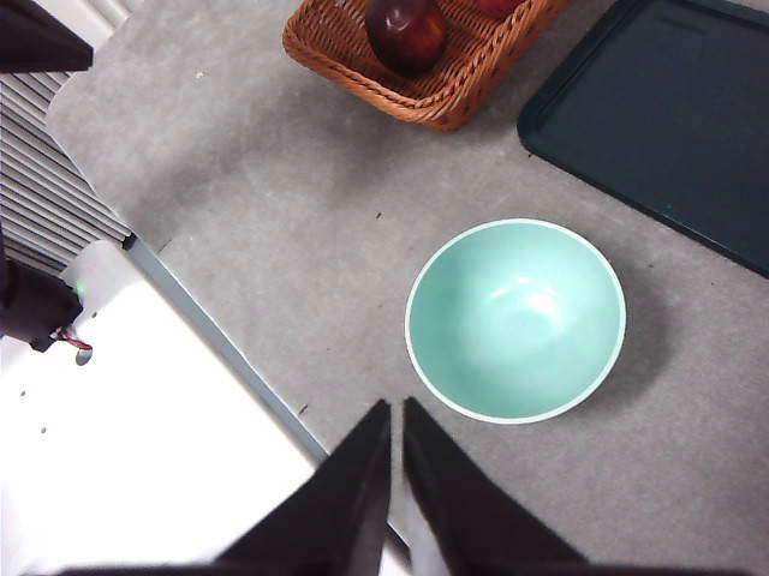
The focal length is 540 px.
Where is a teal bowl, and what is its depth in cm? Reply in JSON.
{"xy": [517, 306], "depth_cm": 35.0}
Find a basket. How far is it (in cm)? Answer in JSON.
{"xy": [325, 35], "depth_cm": 47.1}
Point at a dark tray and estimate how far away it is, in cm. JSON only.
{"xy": [653, 113], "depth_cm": 37.2}
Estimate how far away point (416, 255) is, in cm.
40.2
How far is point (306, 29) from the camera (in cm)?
46.2
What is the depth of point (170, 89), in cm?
58.8
